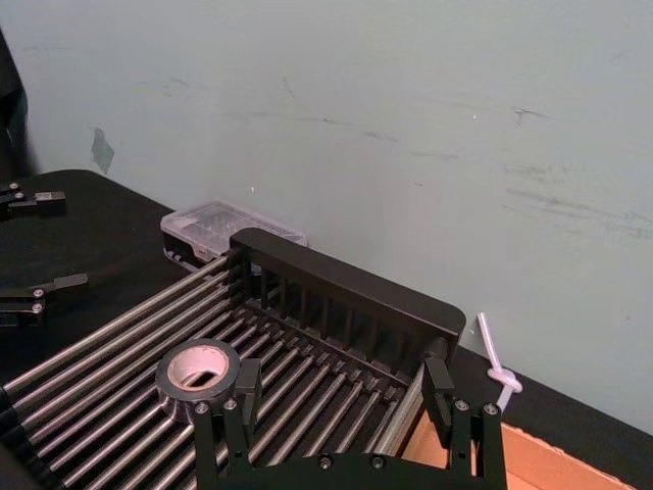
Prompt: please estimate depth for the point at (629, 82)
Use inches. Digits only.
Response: 10.0

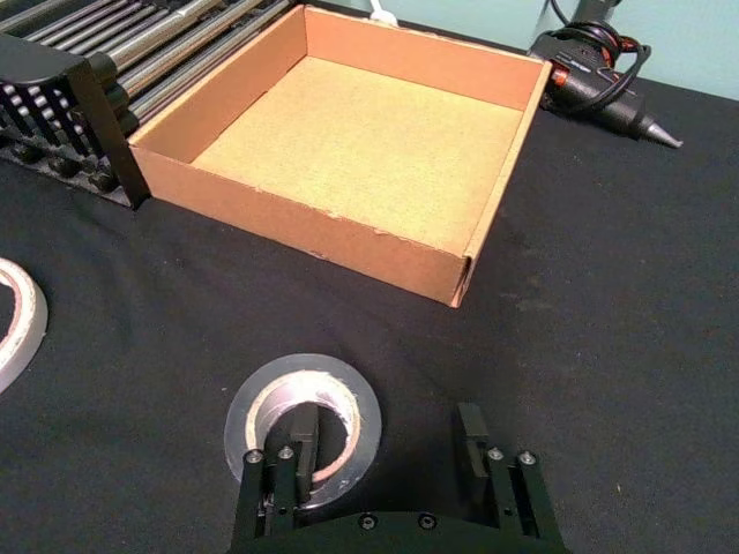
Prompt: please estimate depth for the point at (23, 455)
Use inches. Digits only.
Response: 7.3

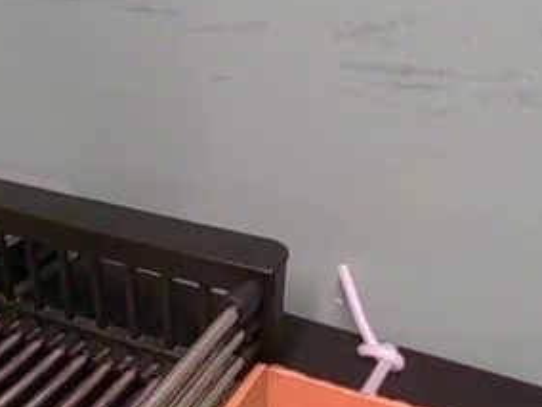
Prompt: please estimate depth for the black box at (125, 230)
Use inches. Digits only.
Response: 15.6

